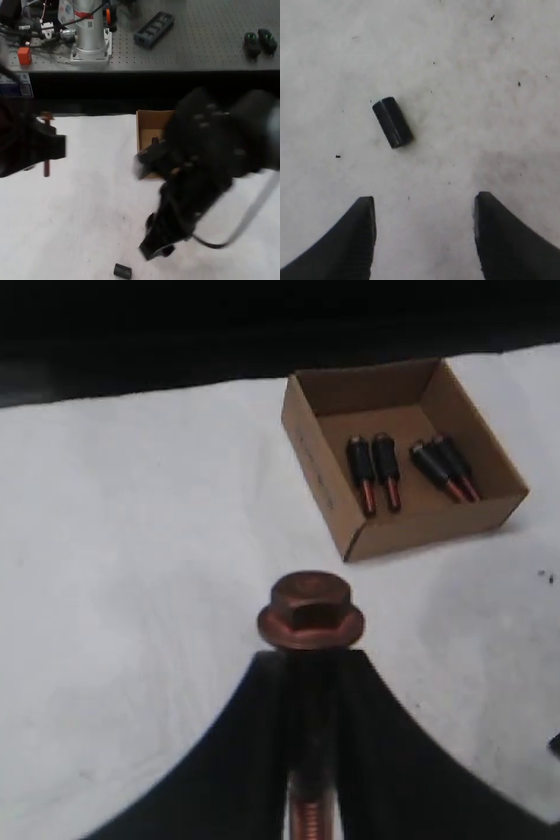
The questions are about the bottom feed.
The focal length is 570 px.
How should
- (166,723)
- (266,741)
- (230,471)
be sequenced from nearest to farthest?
1. (266,741)
2. (166,723)
3. (230,471)

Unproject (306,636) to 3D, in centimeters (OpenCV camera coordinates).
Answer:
(0.5, 1.3, 10.2)

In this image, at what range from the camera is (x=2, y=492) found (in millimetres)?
407

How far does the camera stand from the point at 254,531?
0.42m

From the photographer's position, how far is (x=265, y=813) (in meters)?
0.07

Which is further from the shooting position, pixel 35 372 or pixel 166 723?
pixel 35 372

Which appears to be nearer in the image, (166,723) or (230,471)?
(166,723)

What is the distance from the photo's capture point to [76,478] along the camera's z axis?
0.42 metres

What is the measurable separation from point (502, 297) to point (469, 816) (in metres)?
0.69

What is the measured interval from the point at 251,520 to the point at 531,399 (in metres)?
0.32

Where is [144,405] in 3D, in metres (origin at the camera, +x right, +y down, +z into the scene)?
(-0.109, -0.126, 0.469)

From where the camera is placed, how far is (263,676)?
10.5 cm

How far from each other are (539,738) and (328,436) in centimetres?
27.8

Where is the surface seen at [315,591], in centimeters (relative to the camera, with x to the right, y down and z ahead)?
(0.6, 0.6, 10.3)

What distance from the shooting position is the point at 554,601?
1.434ft

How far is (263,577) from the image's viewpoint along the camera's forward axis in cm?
40.7

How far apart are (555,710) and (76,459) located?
383mm

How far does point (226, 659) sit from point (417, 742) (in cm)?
29.7

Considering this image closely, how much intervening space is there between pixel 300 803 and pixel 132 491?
0.34 meters

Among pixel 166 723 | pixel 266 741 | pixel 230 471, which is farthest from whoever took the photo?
pixel 230 471

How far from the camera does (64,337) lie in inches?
19.45

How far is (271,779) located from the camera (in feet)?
0.26

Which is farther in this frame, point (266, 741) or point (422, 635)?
point (422, 635)
